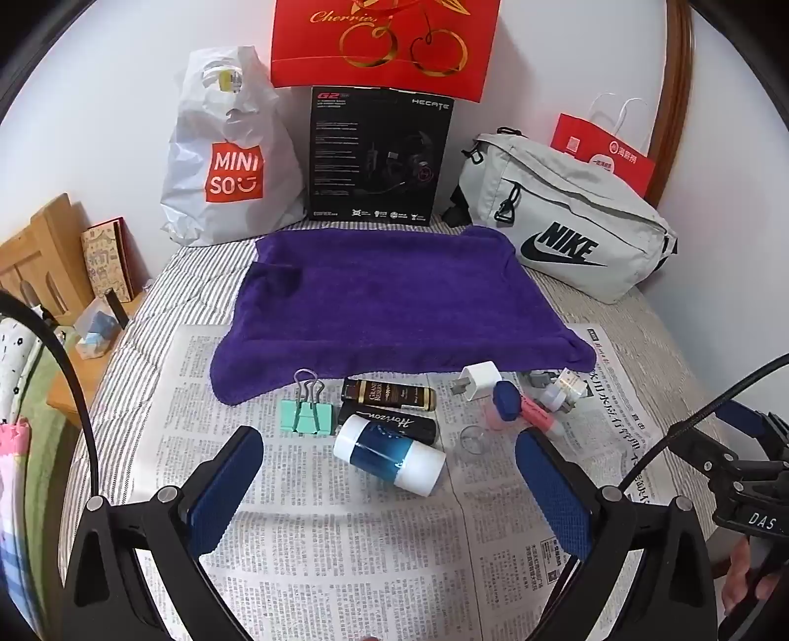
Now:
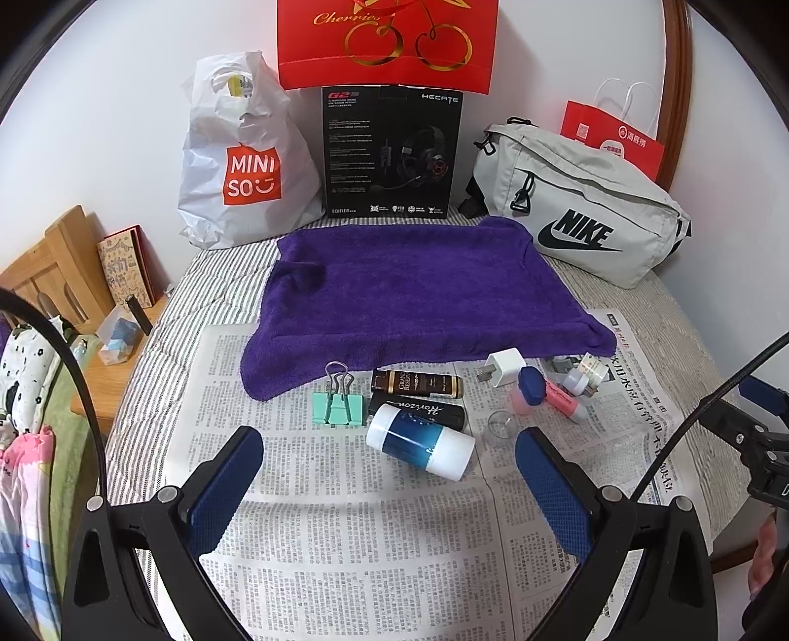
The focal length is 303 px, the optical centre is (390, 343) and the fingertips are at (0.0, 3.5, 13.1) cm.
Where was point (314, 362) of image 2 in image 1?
[285, 368]
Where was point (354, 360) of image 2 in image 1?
[325, 367]
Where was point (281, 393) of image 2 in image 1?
[250, 398]
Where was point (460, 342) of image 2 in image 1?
[436, 353]
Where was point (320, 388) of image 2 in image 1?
[289, 395]
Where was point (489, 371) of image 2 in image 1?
[463, 384]
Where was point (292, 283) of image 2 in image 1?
[267, 285]
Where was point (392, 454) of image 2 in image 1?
[360, 467]
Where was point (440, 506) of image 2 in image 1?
[408, 521]
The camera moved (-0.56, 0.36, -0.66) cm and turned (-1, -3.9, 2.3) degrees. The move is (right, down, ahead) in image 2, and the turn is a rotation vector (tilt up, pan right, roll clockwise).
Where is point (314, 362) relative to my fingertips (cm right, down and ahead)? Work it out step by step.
Match in image 1: (285, 368)
Lens distortion: small
With the camera's turn undone = (285, 368) rotated by (1, 3.9, -2.3) degrees = (309, 366)
Disparity in x = 309 - 314 = -5 px, too small to triangulate
Estimated depth ~ 26.7 cm
Right of the camera ~ -6.8 cm
Down from the camera ~ 1.8 cm
From the fingertips = (right, down, depth) - fingertips = (-6.8, 1.8, 26.7) - (0.0, 3.5, 13.1) = (-6.8, -1.7, 13.6) cm
Between the fingers? no
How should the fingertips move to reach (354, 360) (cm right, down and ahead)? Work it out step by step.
Match in image 1: (325, 367)
Lens distortion: small
With the camera's turn undone = (325, 367) rotated by (1, 3.9, -2.3) degrees = (347, 364)
Disparity in x = 347 - 354 = -7 px, too small to triangulate
Estimated depth ~ 27.5 cm
Right of the camera = (x - centre x) * depth / focal length = (354 - 390) * 27.5 / 303 = -3.3 cm
Down from the camera = (y - centre y) * depth / focal length = (360 - 343) * 27.5 / 303 = 1.5 cm
From the fingertips = (right, down, depth) - fingertips = (-3.3, 1.5, 27.5) - (0.0, 3.5, 13.1) = (-3.3, -2.0, 14.4) cm
Between the fingers? no
